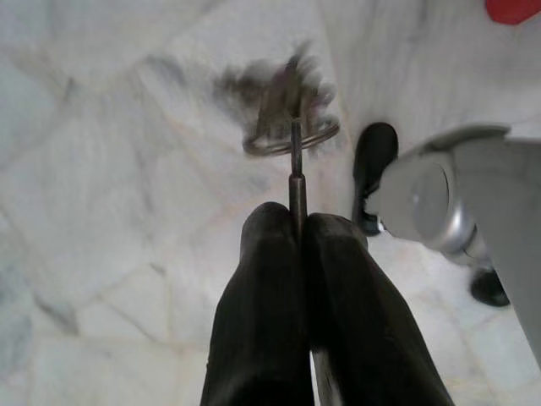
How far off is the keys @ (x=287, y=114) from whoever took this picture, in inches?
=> Somewhere near 4.8in.
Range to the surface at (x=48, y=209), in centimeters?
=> 68.2cm.
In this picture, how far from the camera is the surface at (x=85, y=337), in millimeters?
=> Its depth is about 716mm.
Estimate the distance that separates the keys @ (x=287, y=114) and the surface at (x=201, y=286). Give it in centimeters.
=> Estimated: 60.1cm.
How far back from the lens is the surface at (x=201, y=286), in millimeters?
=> Roughly 672mm from the viewpoint.
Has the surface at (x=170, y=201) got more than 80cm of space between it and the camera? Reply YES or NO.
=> NO
